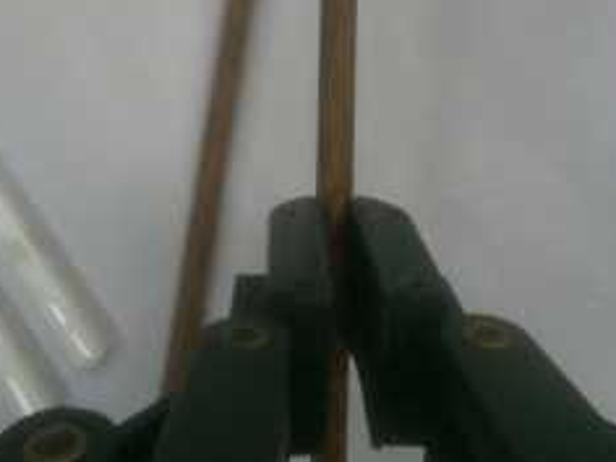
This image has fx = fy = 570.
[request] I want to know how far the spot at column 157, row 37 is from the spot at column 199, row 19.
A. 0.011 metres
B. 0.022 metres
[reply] A.
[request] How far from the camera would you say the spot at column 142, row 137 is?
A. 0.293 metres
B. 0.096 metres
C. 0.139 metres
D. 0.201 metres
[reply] C.
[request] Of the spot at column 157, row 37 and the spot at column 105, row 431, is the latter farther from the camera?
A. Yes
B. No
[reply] B.
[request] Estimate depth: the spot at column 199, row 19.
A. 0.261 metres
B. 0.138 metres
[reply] B.
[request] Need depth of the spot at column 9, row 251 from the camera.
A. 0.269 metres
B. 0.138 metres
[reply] B.
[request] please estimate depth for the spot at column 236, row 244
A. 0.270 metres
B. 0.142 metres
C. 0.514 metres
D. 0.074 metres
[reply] B.
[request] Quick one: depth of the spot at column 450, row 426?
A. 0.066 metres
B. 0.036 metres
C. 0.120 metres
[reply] A.
